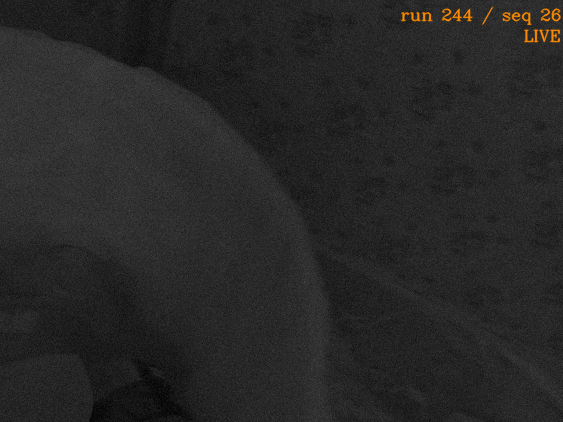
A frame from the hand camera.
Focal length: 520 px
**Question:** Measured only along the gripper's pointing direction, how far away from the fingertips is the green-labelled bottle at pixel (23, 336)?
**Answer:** Approximately 13.0 cm.

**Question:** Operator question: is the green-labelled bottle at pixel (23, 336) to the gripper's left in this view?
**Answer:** Yes.

